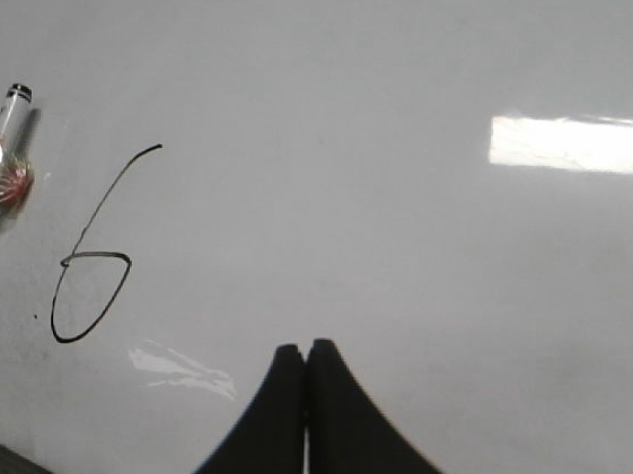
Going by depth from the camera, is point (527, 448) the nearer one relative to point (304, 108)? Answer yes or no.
yes
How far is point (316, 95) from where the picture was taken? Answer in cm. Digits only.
31.1
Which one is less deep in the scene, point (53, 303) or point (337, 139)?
point (337, 139)
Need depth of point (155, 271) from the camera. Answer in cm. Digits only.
31.9
